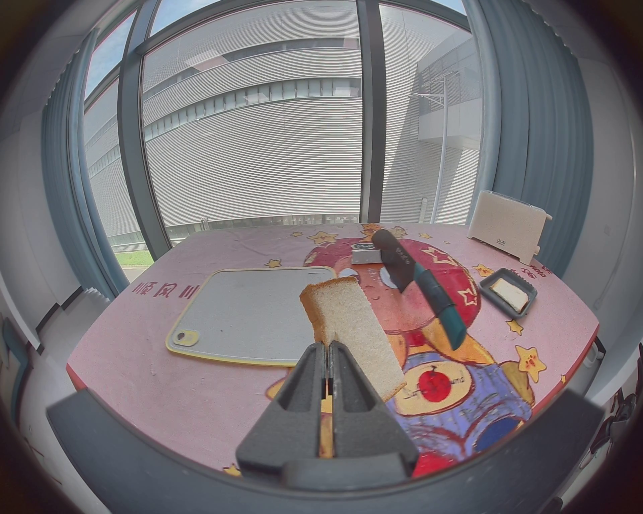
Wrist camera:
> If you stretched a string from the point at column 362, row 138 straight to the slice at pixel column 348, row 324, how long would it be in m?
Around 0.914 meters
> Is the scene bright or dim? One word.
Bright
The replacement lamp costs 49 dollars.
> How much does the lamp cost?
The lamp costs 49 dollars.
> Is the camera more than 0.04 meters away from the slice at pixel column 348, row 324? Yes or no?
Yes
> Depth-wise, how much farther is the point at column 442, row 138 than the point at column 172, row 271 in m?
Around 0.317 meters
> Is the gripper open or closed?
It is closed on a slice of bread.
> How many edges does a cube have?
Twelve edges
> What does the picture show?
A gripper holds a slice of bread over a table with a colorful cartoon cloth, a cutting board, a knife and a toaster, in front of large windows.
